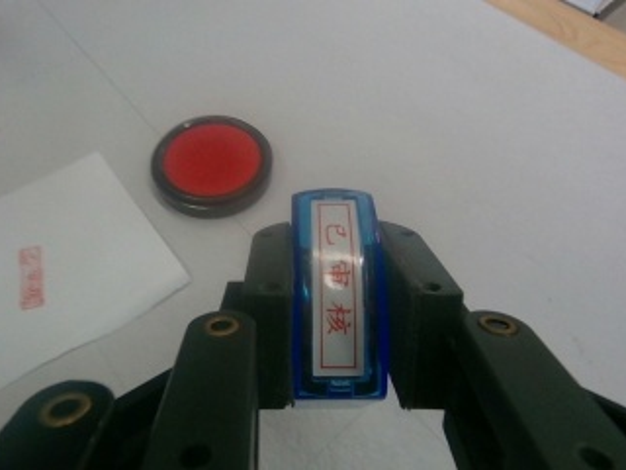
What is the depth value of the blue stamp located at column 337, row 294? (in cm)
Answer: 9.0 centimetres
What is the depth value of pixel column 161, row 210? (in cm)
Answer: 23.5 centimetres
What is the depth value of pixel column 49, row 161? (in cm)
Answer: 24.9 centimetres
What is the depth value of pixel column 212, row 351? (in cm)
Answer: 6.4 centimetres
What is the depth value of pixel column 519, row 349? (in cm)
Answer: 6.6 centimetres
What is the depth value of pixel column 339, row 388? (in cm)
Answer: 8.7 centimetres
